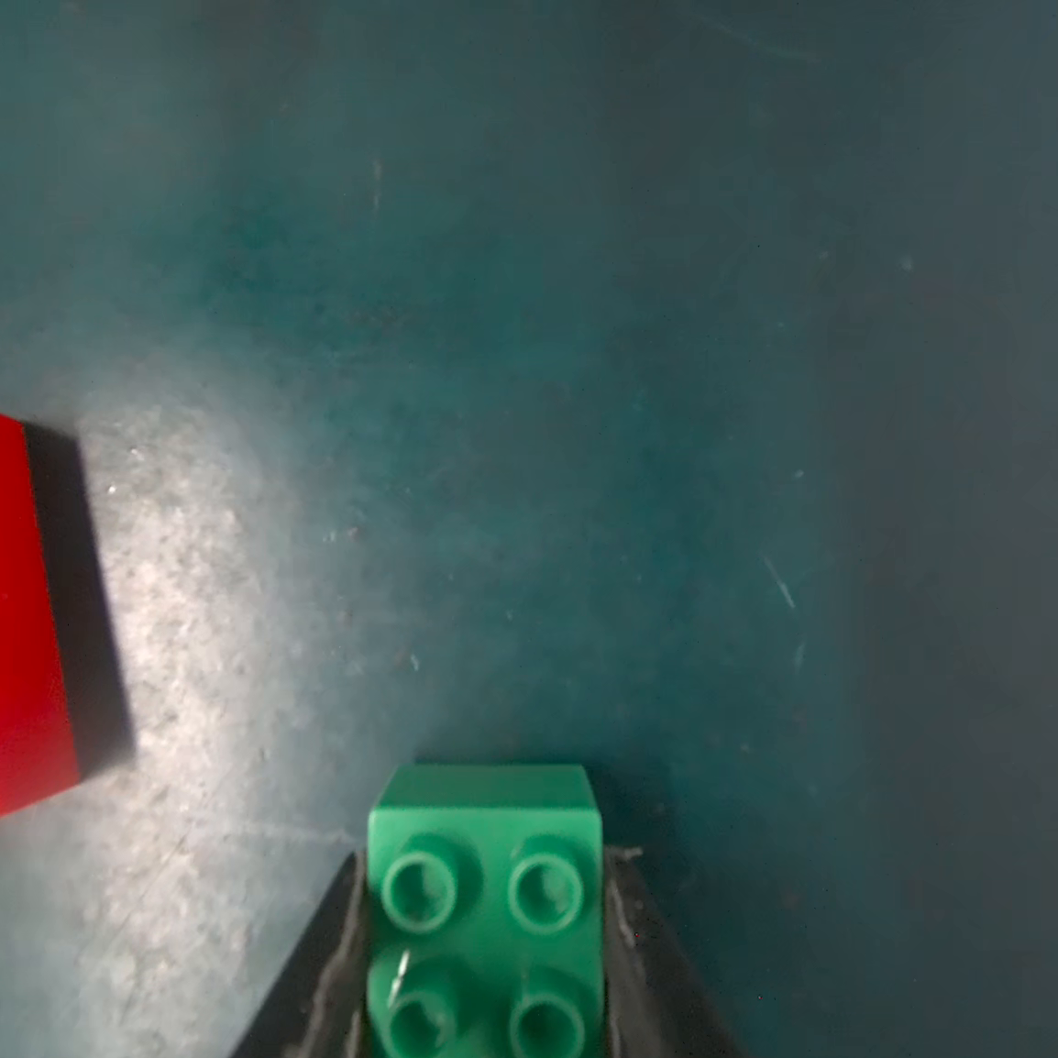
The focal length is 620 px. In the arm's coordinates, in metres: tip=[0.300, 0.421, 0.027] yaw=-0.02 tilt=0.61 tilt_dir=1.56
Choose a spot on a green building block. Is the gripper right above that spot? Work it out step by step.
Green building block: at (482, 838)
Spot straight below the gripper: (462, 897)
Gap right in the image ≈ 0.003 m
Gap up in the image ≈ 0.012 m
Image right, in the arm's axes = (cos(yaw), sin(yaw)) = (cos(-0.02), sin(-0.02)) = (1.000, -0.020)
Image up, in the arm's axes = (-sin(yaw), cos(yaw)) = (0.020, 1.000)
Move = gap right × image right + gap up × image up = 0.003 × (1.000, -0.020) + 0.012 × (0.020, 1.000) = (0.003, 0.012) m
Target = tip + move = (0.300, 0.421) + (0.003, 0.012) = (0.303, 0.433) m
Length of the move = √(0.003² + 0.012²) = 0.012 m
Lined up (within 0.02 m)? 0.012 < 0.02, so yes
